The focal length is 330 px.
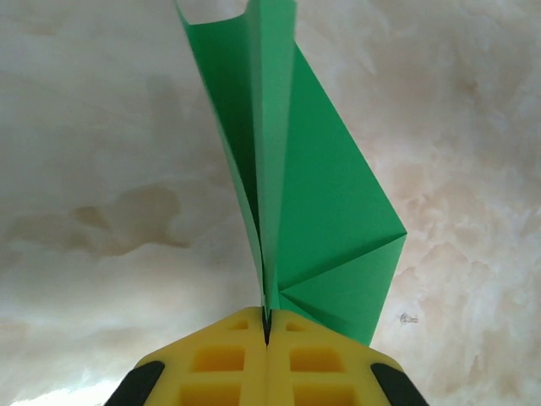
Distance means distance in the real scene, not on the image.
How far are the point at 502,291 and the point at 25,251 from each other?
282 millimetres

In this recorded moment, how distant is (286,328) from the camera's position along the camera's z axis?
0.266 ft

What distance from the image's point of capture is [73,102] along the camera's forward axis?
0.125 meters

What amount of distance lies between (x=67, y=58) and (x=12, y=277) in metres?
0.083

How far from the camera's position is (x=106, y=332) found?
0.131 meters

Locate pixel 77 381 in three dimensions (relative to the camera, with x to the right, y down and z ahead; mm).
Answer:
(-73, 68, 127)

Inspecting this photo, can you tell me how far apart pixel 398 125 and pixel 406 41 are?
0.164 ft

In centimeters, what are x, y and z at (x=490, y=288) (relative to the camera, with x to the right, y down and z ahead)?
(15.6, 5.7, 22.7)

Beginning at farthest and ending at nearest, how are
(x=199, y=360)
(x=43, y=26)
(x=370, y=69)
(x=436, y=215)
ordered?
(x=436, y=215) → (x=370, y=69) → (x=43, y=26) → (x=199, y=360)

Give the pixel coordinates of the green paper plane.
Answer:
(313, 211)

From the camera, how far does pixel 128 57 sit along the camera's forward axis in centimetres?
13.2

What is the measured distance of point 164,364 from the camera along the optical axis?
64mm

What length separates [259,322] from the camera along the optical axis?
0.268 feet

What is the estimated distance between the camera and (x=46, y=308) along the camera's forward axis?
0.402 ft

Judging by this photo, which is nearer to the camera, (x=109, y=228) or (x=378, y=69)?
(x=109, y=228)

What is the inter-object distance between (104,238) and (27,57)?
71mm

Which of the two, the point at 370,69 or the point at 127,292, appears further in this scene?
the point at 370,69

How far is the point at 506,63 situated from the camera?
0.752ft
